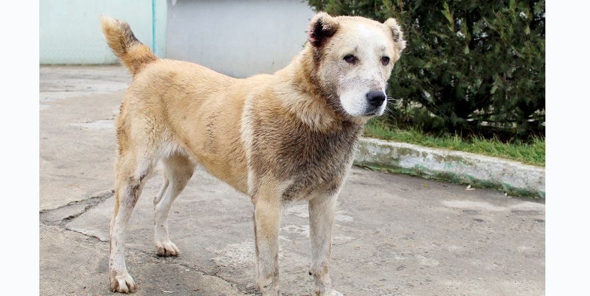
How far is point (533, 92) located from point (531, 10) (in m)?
0.82

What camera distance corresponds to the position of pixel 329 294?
3.49m

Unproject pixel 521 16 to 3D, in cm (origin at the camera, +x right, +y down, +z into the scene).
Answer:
(222, -129, 596)

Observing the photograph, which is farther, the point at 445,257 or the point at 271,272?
the point at 445,257

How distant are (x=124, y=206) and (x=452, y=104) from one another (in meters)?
4.20

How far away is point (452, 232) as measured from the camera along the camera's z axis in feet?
15.3

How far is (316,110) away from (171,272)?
1.46 m

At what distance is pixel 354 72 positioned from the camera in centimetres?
307

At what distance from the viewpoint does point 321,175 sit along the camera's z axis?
325 centimetres

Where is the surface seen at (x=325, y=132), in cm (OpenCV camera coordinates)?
(16, -9, 324)

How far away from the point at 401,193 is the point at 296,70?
2.59 metres

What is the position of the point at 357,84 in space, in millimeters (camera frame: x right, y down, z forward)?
(314, -316, 3031)

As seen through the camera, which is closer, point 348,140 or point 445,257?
point 348,140

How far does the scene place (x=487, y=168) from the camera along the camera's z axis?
572 cm

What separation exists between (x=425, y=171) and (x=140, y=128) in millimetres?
3285

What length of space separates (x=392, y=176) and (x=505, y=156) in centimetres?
110

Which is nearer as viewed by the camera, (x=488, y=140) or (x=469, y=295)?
(x=469, y=295)

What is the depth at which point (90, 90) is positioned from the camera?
1177cm

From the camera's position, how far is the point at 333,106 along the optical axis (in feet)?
10.5

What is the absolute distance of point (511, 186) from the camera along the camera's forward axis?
18.4 feet

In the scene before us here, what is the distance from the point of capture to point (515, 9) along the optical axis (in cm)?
593

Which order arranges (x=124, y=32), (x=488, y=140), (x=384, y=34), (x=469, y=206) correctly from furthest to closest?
(x=488, y=140)
(x=469, y=206)
(x=124, y=32)
(x=384, y=34)

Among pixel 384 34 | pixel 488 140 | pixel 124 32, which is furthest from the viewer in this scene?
pixel 488 140
